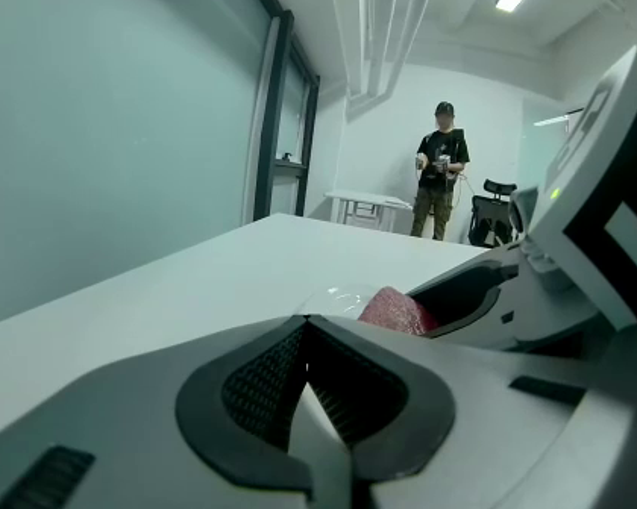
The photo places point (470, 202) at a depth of 2788 millimeters.
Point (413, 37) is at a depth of 1168 millimeters.
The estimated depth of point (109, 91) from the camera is 324 millimeters.
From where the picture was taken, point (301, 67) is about 1352 millimeters away.
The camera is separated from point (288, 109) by 1470 millimeters.
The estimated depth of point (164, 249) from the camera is 688 millimeters.
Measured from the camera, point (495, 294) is 100 millimeters away.
